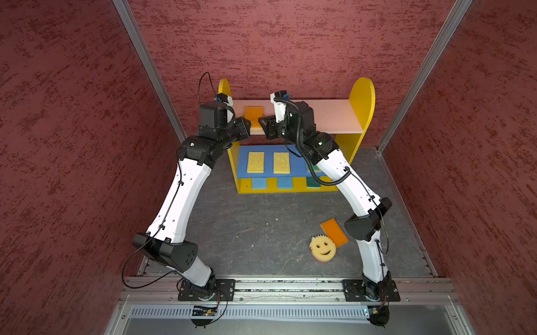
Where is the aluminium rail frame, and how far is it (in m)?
(427, 306), 0.767 m
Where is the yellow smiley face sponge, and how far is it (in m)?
(322, 248), 0.824 m
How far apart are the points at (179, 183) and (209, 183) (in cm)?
64.0
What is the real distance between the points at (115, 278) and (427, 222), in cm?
126.2
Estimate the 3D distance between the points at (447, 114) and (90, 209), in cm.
129.3
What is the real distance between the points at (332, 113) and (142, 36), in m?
0.820
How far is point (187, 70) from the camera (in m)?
0.912
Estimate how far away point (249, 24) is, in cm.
76.7
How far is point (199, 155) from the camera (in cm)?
46.5
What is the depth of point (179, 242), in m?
0.433
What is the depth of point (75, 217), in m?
0.569
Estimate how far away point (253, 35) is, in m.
0.796
